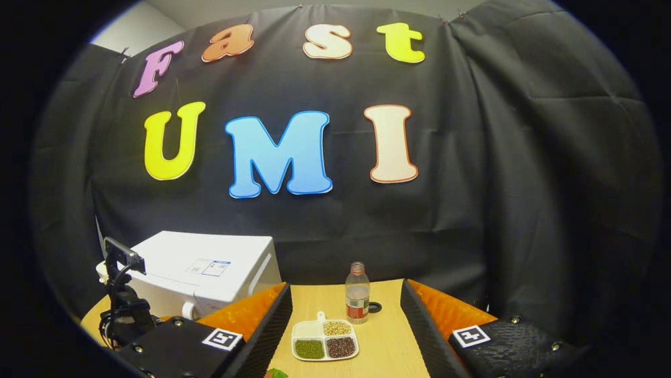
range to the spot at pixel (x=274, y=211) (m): 0.649
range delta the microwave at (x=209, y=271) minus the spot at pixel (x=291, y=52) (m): -0.266
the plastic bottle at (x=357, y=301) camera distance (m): 0.430
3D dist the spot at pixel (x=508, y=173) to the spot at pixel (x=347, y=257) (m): 0.630
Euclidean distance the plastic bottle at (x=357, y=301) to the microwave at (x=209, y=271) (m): 0.332
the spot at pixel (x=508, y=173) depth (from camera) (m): 0.528
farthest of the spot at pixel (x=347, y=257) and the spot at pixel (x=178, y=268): spot at pixel (x=347, y=257)
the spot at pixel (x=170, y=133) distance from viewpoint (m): 0.579
